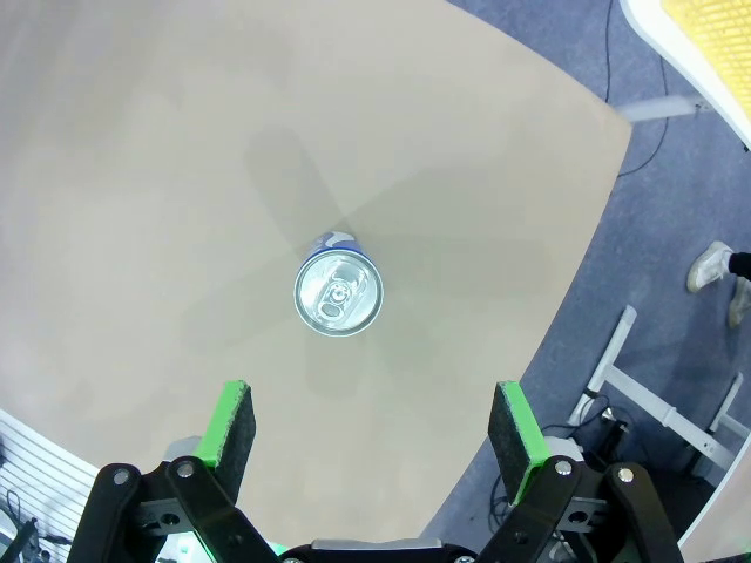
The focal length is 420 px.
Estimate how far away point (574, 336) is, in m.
1.43
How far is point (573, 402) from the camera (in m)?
1.50
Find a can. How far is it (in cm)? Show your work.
Location: (337, 284)
Endpoints: (299, 313), (371, 261)
Span in pixels = √((371 − 299)² + (313 − 261)²) = 89 px
Real span ≈ 5.3 cm
Depth = focal length × real span ÷ span in pixels = 420 × 5.3 ÷ 89 = 25.0 cm
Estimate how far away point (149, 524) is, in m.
0.08
